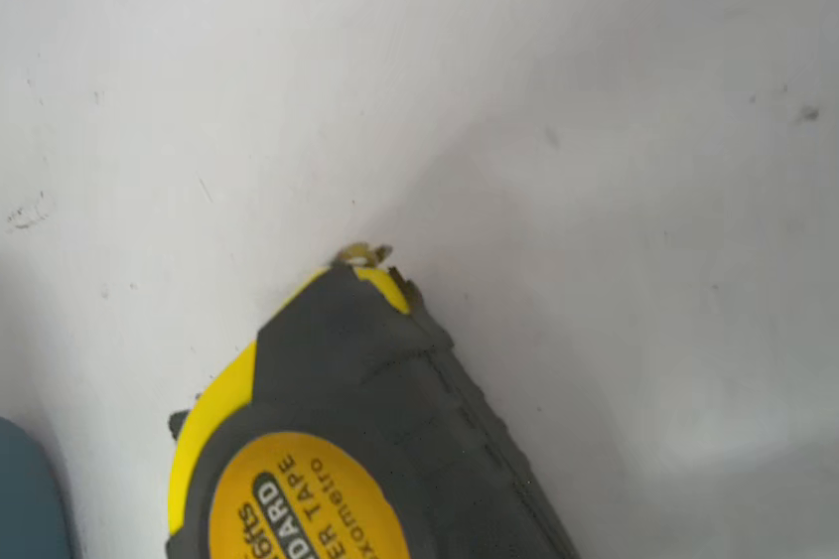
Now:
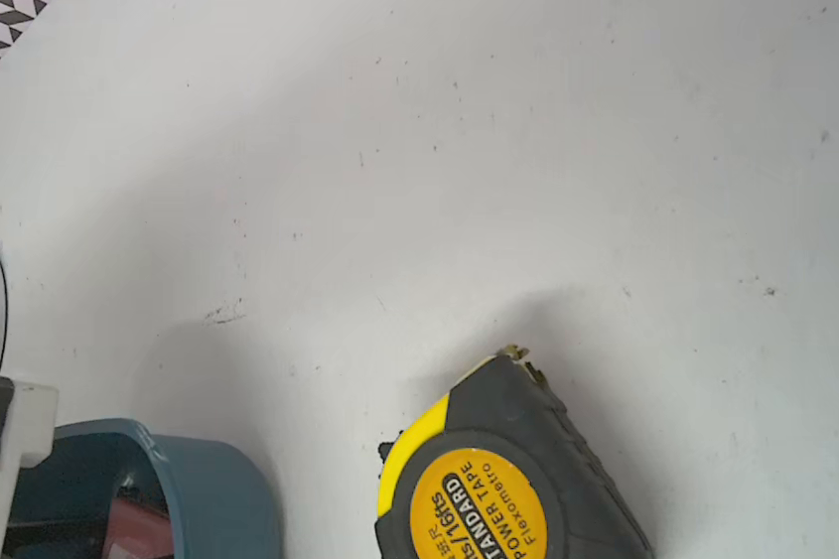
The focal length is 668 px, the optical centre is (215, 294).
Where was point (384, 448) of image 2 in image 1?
[176, 422]
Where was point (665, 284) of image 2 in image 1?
[623, 119]
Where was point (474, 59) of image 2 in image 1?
out of view
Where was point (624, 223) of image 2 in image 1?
[554, 16]
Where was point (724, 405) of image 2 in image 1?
[720, 332]
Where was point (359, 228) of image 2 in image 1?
[173, 75]
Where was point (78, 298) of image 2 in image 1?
out of view
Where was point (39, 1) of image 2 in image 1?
out of view
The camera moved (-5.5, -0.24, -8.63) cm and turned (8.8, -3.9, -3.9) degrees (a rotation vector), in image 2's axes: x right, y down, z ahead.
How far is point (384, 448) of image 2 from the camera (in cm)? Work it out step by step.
In image 1: (176, 422)
Lens distortion: small, but non-square pixels can throw off triangulation
Estimated depth ≈ 21.6 cm
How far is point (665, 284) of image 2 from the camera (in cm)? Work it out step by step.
In image 1: (623, 119)
Lens distortion: small, but non-square pixels can throw off triangulation
Estimated depth ≈ 19.0 cm
